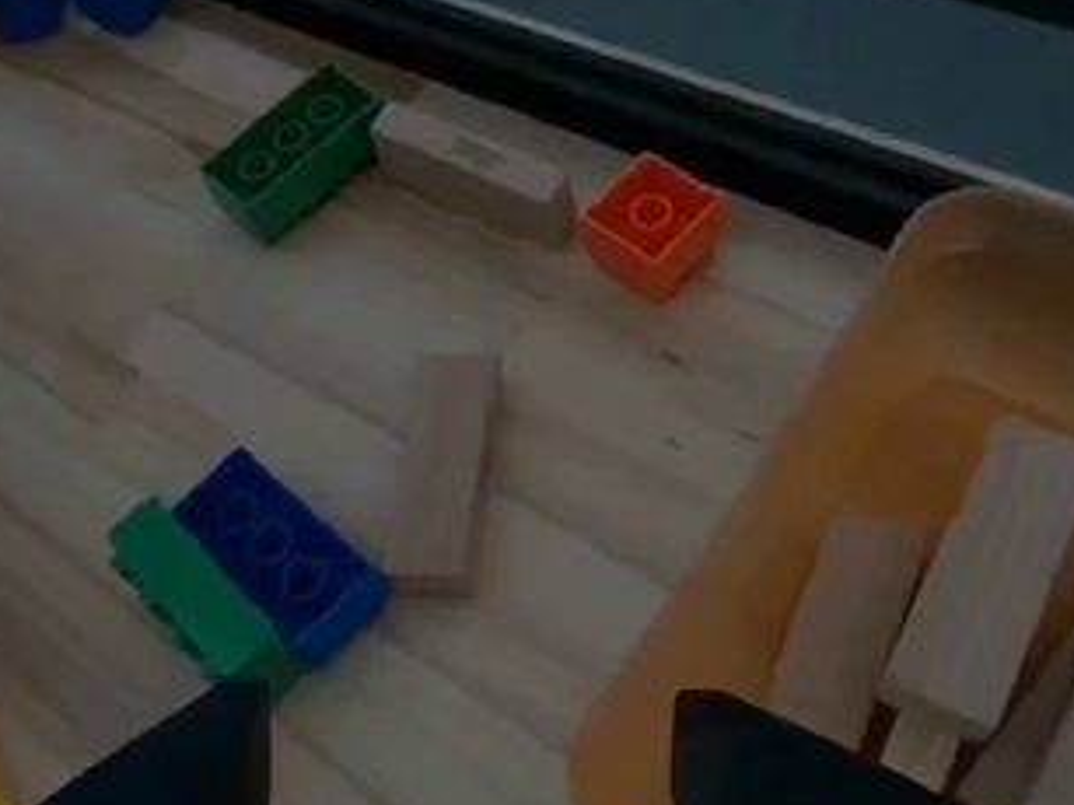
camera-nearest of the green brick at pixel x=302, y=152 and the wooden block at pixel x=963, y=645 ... the wooden block
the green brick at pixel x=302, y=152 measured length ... 6.8 cm
